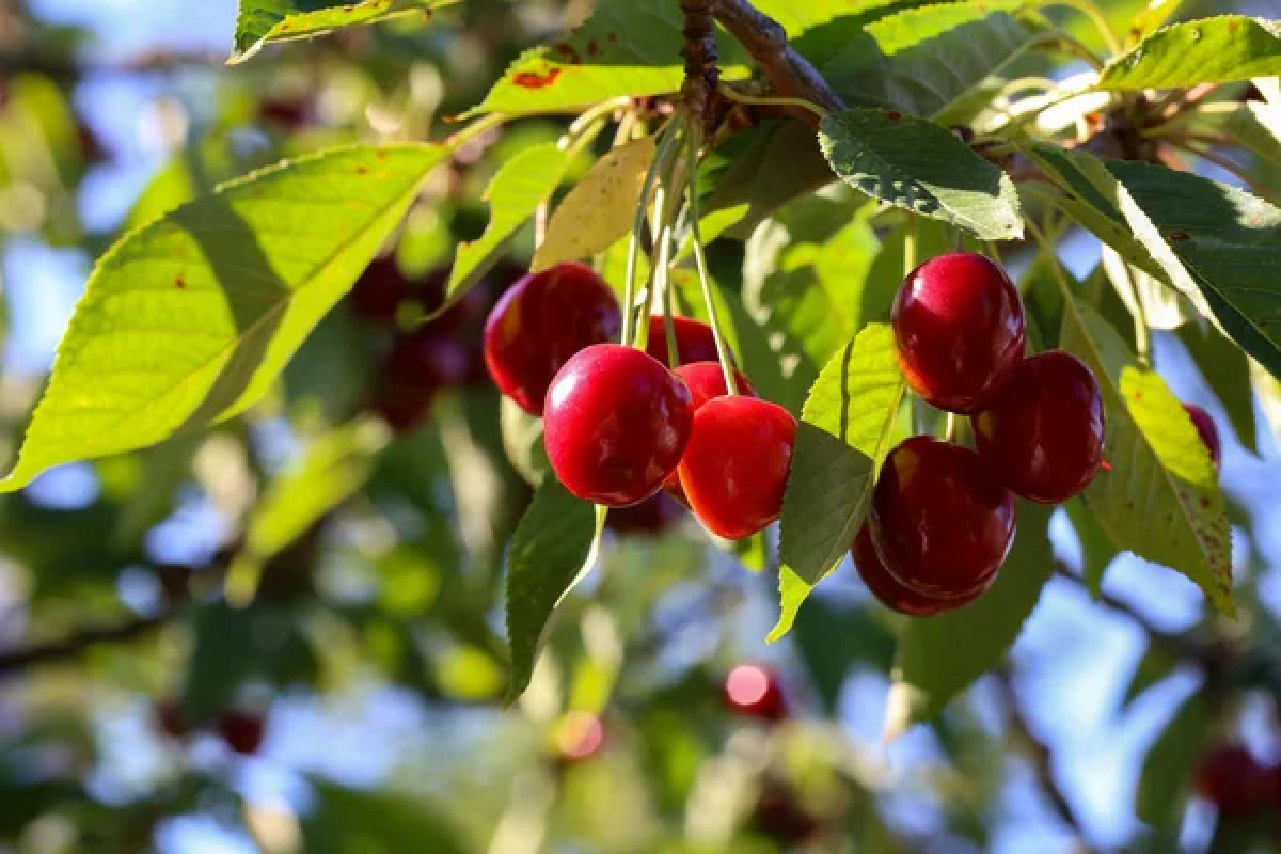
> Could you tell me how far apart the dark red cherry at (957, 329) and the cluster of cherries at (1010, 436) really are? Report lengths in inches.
0.8 inches.
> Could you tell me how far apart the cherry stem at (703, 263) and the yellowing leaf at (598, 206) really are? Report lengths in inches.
1.1 inches.
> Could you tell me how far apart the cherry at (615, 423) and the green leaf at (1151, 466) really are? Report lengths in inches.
3.6 inches.
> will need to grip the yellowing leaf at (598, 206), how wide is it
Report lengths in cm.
1.0 centimeters.
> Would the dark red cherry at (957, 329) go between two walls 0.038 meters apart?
Yes.
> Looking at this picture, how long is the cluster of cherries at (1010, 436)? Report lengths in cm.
4.6 centimeters.
